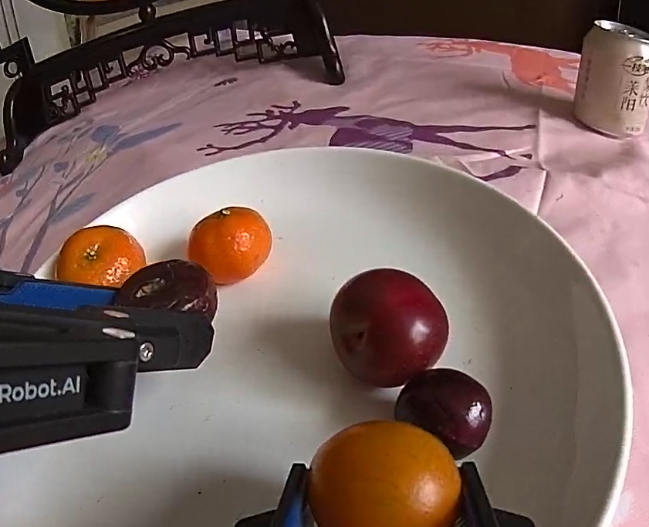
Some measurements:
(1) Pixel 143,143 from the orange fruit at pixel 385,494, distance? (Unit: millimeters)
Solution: Approx. 367 mm
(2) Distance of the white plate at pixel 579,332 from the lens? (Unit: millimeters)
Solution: Approx. 146 mm
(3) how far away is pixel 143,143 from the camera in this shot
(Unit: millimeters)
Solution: Approx. 378 mm
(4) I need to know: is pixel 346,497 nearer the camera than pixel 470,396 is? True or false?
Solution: True
